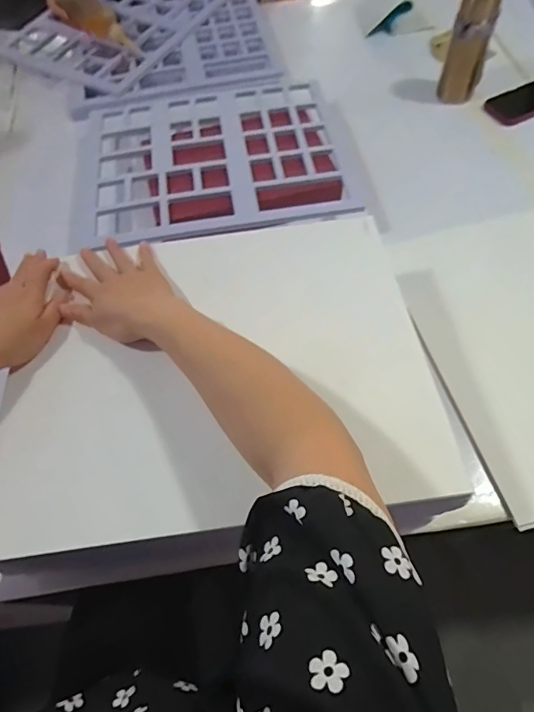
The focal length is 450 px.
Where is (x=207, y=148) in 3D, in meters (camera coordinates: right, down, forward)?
(-0.101, -0.353, 0.761)

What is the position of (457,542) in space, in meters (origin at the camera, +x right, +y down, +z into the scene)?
(0.481, 0.471, 1.131)

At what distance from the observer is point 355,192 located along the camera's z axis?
2.292 ft

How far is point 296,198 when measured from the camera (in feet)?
2.26

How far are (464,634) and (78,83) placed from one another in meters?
1.47

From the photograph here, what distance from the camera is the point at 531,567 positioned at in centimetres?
106.4

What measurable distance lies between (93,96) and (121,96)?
0.07 m

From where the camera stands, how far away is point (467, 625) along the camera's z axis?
1.04 m

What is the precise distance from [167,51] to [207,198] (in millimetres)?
522

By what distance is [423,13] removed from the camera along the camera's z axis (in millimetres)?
973

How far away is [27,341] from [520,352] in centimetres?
65.2

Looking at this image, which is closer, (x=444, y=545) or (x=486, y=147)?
(x=486, y=147)

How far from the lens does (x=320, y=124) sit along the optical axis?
781 mm

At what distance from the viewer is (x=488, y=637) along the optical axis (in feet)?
3.36

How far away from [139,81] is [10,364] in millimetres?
738

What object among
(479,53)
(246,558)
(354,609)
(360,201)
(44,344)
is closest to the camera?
(354,609)

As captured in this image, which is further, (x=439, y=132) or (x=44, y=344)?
(x=439, y=132)

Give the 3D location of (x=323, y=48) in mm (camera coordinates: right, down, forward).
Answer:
(150, -814, 1183)

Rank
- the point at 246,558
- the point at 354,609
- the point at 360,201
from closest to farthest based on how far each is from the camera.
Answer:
1. the point at 354,609
2. the point at 246,558
3. the point at 360,201

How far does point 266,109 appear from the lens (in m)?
0.81

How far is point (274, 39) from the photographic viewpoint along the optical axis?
3.847 feet

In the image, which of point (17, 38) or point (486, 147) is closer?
point (486, 147)

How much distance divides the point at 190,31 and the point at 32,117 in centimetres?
40.6
